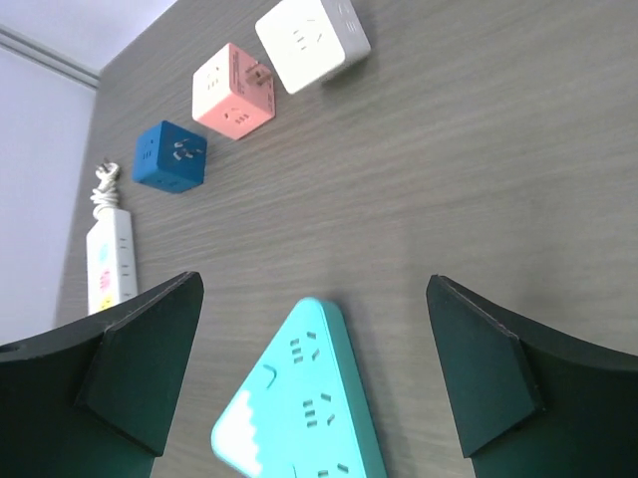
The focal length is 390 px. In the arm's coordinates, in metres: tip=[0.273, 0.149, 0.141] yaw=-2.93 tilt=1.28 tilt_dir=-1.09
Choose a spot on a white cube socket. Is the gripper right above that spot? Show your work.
White cube socket: pixel (313, 39)
Going straight down, the gripper lands at: (454, 315)
Error right in the image ≈ -0.057 m
Error up in the image ≈ 0.201 m
Image right, in the arm's axes = (cos(yaw), sin(yaw)) = (cos(-2.93), sin(-2.93)) = (-0.978, -0.210)
Image up, in the arm's axes = (-sin(yaw), cos(yaw)) = (0.210, -0.978)
Move = error right × image right + error up × image up = -0.057 × (-0.978, -0.210) + 0.201 × (0.210, -0.978) = (0.098, -0.185) m
New position = tip + move = (0.273, 0.149) + (0.098, -0.185) = (0.371, -0.036) m
Distance to move = √(0.098² + (-0.185)²) = 0.209 m
Lined up (within 0.02 m)? 0.209 ≥ 0.02, so no
